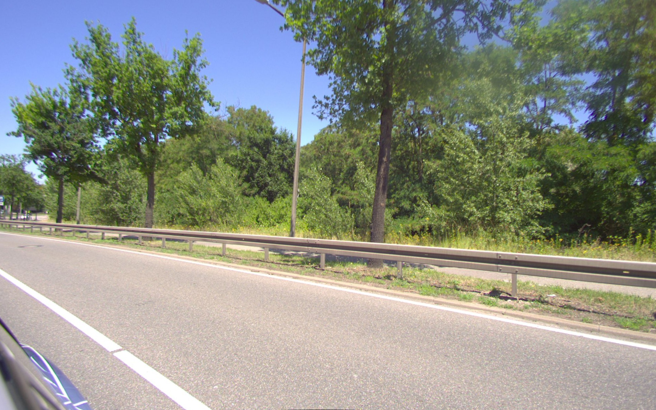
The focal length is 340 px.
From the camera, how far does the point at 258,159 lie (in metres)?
32.1

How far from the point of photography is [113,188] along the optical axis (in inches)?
1251

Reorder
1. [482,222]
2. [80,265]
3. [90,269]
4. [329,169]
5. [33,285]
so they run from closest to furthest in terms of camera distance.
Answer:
[33,285] < [90,269] < [80,265] < [482,222] < [329,169]

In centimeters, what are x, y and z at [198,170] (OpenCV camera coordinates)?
(-1014, -266, 2779)

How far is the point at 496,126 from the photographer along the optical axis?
40.2 feet

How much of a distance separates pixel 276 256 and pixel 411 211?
11663mm

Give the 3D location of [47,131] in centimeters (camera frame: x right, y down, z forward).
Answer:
(-1813, -461, 2245)

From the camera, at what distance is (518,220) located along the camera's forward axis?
1477cm

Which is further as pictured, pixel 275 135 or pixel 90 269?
pixel 275 135

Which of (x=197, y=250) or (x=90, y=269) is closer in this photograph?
(x=90, y=269)

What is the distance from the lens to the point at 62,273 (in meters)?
8.04

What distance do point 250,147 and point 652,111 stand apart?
28406mm

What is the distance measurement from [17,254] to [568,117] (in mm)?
28395

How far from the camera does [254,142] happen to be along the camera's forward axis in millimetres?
32635

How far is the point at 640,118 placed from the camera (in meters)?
14.2

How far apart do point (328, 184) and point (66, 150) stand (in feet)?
57.2

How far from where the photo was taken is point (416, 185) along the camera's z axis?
66.2 feet

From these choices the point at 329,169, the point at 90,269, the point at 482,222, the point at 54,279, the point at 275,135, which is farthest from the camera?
the point at 275,135

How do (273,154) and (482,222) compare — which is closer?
(482,222)

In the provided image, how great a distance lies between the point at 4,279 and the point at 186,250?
5.19m

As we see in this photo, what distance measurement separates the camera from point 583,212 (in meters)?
15.7

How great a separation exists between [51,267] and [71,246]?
21.5ft

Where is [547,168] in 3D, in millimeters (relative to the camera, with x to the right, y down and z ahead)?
(10734, -1649, 16303)
